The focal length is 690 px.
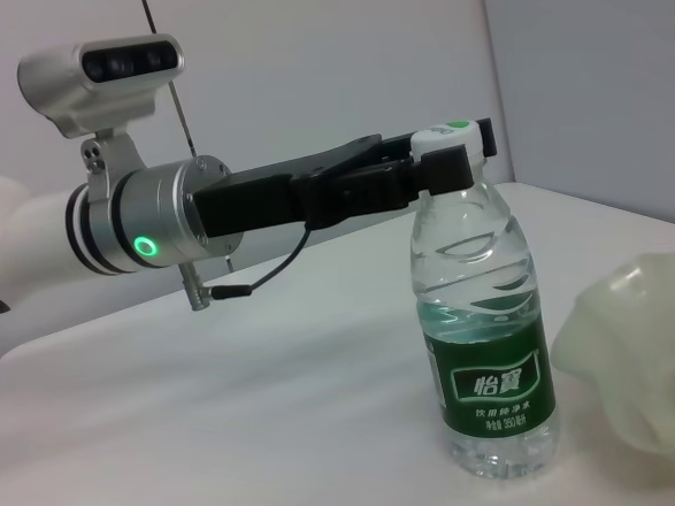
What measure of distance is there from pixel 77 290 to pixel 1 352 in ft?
0.311

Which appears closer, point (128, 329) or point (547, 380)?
point (547, 380)

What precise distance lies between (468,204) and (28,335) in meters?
0.563

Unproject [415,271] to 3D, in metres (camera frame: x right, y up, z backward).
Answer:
(0.037, -0.009, -0.331)

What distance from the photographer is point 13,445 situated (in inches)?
19.98

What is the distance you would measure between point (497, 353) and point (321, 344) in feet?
0.785

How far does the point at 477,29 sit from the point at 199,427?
533mm

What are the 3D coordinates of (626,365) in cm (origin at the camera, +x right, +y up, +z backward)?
(15.4, -6.0, -37.2)

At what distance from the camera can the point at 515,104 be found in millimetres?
767

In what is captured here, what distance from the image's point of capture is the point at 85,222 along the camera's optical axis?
37.3 centimetres

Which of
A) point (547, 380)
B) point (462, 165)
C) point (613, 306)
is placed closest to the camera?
point (462, 165)

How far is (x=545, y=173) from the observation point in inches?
29.89

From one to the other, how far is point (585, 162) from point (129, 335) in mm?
471

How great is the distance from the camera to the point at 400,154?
1.113 feet

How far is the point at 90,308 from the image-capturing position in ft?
2.416

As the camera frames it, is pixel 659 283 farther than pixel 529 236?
No

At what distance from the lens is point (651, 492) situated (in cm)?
31.8

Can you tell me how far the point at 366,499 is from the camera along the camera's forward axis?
36.0 centimetres

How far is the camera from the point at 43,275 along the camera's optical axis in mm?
395

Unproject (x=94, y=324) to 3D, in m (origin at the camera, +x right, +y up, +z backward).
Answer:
(-0.244, -0.072, -0.707)

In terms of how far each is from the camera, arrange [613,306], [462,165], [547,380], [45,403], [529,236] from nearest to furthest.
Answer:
1. [462,165]
2. [547,380]
3. [613,306]
4. [45,403]
5. [529,236]

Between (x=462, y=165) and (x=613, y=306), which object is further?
(x=613, y=306)
